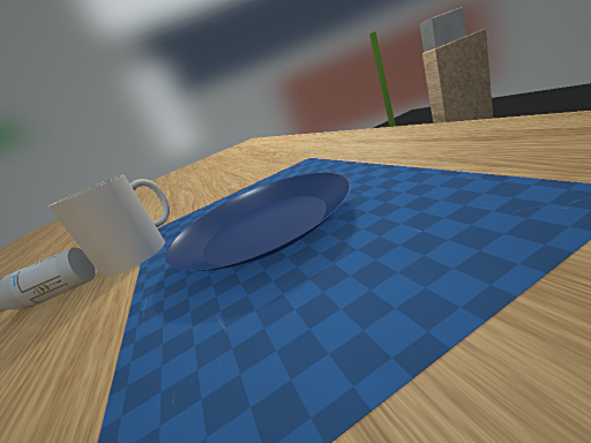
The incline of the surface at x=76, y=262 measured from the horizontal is 90 deg.
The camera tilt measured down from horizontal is 22 deg.
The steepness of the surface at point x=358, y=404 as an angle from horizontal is 0 deg.
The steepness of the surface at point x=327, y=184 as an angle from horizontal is 31 deg.
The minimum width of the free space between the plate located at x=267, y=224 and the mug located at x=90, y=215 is 62 mm.
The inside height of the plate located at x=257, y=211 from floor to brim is 19 mm.
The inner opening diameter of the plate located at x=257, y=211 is 209 mm.
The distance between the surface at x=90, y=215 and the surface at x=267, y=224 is 208 mm.
